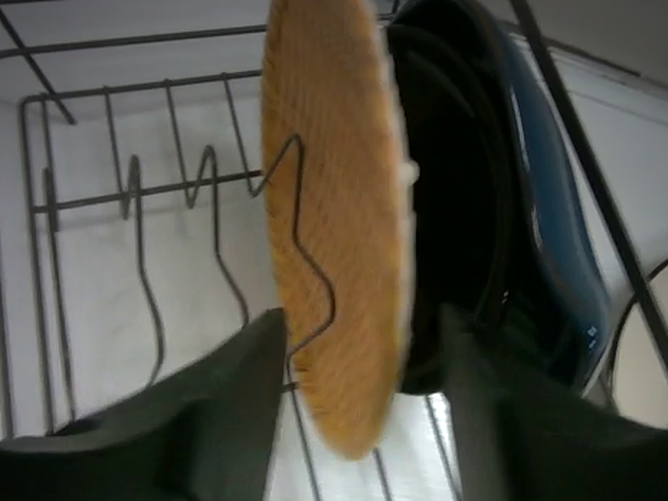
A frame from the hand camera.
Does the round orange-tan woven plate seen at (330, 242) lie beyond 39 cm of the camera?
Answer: No
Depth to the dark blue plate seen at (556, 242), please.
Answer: Approximately 15.3 cm
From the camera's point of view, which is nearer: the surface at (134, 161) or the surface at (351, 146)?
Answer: The surface at (351, 146)
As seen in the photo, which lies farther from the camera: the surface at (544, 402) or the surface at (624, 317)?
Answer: The surface at (624, 317)
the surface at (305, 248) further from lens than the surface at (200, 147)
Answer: No
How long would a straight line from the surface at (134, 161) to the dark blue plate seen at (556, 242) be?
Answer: Approximately 23.3 cm
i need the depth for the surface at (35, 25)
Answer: Approximately 33.6 cm
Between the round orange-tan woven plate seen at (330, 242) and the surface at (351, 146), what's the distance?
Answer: Approximately 4.2 cm
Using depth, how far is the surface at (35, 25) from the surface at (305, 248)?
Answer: Approximately 22.9 cm
